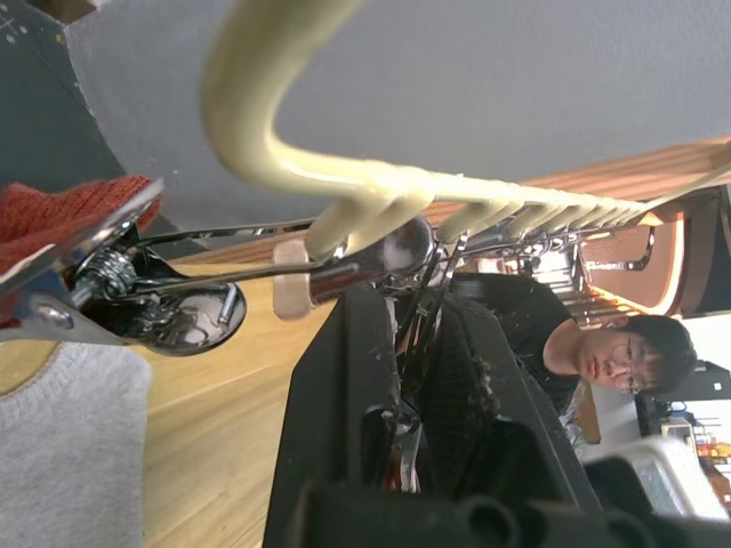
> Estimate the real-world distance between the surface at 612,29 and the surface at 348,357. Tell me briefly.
53.8cm or so.
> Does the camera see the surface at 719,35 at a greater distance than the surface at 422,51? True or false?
False.
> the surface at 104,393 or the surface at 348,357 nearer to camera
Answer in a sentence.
That would be the surface at 348,357.
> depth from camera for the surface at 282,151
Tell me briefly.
6.9cm or so.
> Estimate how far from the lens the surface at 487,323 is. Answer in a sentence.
I'd estimate 7.7cm.
